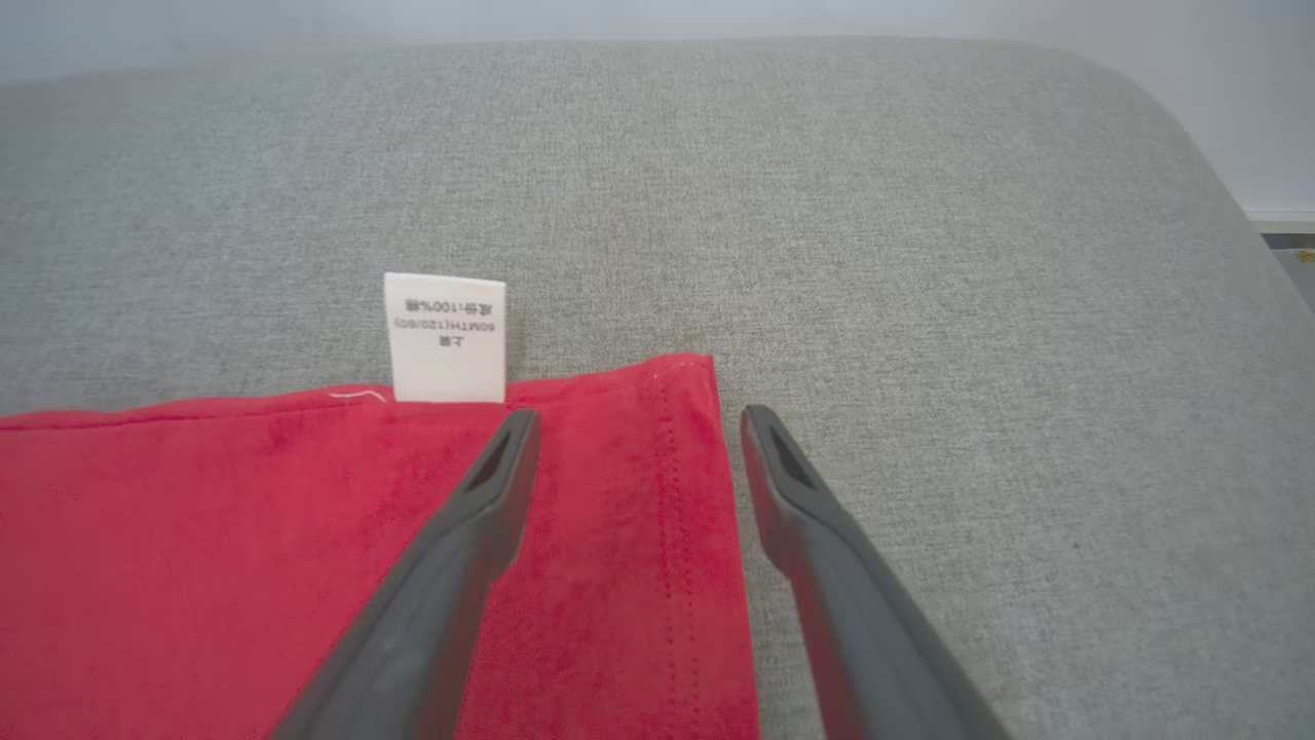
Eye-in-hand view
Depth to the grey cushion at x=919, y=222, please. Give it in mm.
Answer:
Roughly 174 mm.
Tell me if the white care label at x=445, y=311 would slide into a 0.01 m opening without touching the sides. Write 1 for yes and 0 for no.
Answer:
0
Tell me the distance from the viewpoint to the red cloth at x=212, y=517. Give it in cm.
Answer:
It's 12 cm away.
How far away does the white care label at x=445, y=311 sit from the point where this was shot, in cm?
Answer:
Roughly 11 cm.
